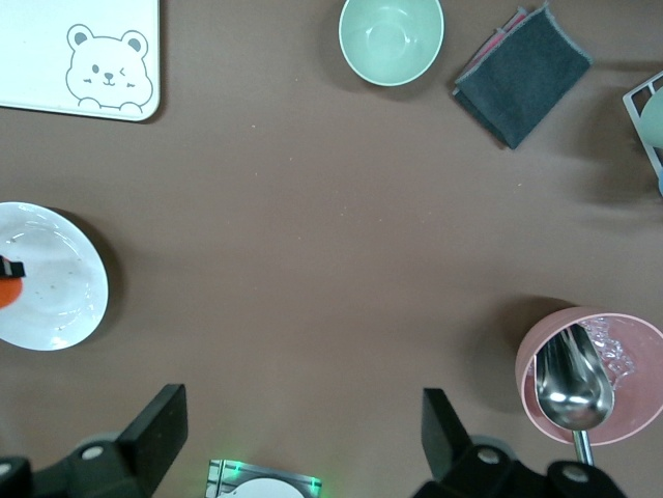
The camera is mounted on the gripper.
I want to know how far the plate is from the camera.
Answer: 60 centimetres
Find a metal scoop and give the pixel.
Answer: (591, 380)
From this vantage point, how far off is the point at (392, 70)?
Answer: 50 centimetres
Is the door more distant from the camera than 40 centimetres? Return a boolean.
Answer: No door in view, so I can't say.
